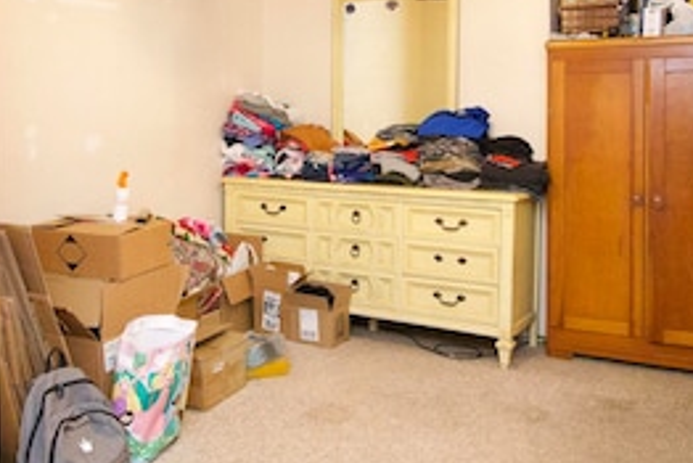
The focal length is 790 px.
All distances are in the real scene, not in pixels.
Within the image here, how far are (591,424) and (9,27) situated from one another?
2.90 meters

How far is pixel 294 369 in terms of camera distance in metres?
3.85

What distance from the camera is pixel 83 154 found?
3.68 metres

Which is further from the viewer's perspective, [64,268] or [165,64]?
[165,64]

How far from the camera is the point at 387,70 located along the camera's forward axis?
4.53 m

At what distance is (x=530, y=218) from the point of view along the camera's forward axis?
4.15 meters

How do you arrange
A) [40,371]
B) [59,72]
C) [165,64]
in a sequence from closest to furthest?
[40,371] < [59,72] < [165,64]

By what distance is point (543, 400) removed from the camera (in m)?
3.54

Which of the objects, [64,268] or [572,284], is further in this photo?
[572,284]

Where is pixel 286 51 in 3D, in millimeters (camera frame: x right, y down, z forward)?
(-380, -1129, 4812)

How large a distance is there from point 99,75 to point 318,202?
1.33 m

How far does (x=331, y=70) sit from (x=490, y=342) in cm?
180

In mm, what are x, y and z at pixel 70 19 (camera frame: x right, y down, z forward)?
(-1285, -983, 3511)

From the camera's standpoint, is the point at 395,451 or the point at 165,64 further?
the point at 165,64

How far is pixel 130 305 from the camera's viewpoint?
118 inches

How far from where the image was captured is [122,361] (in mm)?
2832

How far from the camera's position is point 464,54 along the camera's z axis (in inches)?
170

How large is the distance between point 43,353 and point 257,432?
2.84ft

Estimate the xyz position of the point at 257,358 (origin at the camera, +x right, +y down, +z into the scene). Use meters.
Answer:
(-0.43, 0.59, 3.85)

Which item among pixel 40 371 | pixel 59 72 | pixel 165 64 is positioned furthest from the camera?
pixel 165 64

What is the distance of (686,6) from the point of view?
12.3ft

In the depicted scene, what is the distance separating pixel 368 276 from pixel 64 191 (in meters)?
1.61

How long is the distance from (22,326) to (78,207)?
3.18 ft
